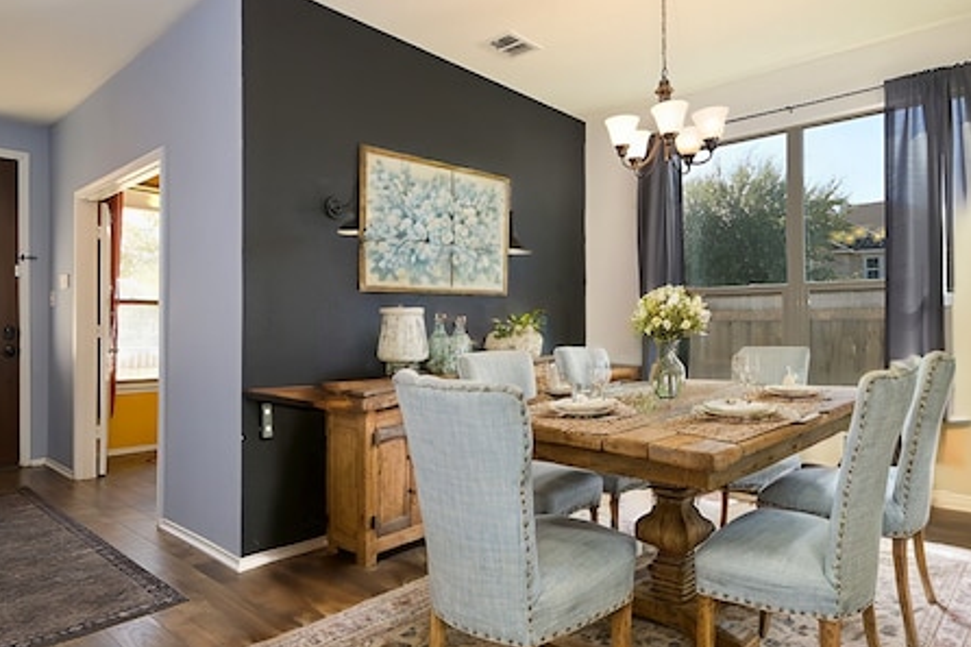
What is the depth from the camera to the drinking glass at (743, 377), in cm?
268.3
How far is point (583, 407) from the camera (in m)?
2.17
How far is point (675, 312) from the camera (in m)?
2.46
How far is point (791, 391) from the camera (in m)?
2.71
